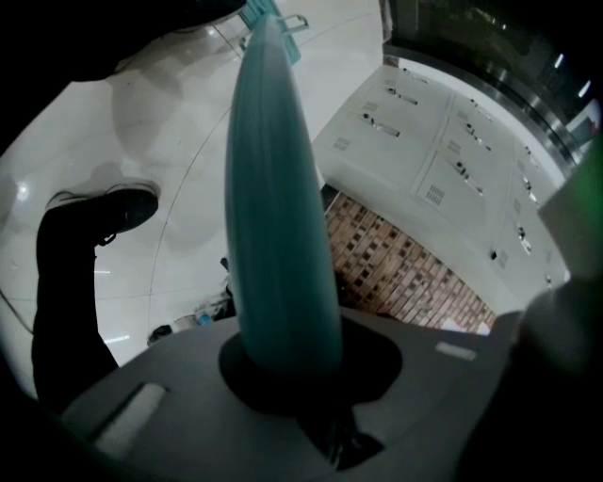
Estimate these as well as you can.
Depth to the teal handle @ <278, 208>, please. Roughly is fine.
approximately 6 centimetres
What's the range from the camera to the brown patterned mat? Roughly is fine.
approximately 75 centimetres
